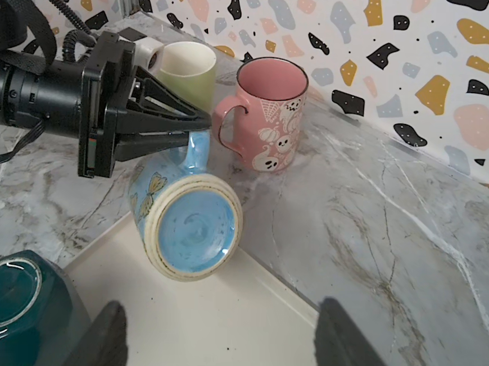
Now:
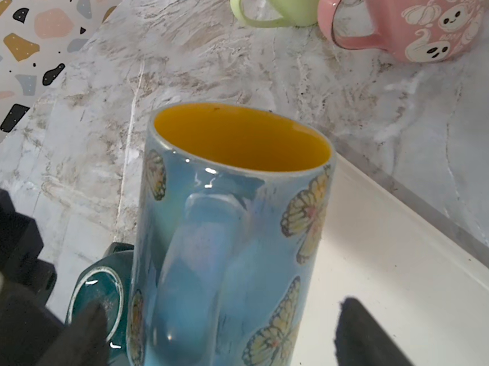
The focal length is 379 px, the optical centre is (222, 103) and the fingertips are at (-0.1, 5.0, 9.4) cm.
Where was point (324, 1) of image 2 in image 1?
[216, 111]
